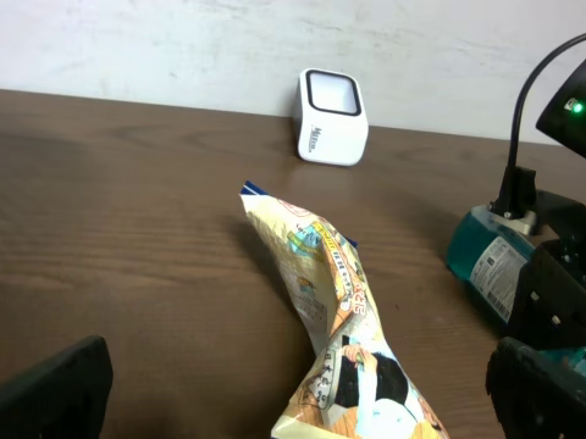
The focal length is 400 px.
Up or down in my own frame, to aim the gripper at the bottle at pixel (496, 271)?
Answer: Shift down.
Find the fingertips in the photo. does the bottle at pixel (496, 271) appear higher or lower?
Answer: In the photo, the bottle at pixel (496, 271) appears higher than the fingertips.
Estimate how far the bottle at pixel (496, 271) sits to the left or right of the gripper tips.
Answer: 0.166 m to the right, more or less.
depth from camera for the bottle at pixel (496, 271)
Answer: Roughly 0.329 m.
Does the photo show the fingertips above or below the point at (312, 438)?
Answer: In the photo, the fingertips are above the point at (312, 438).
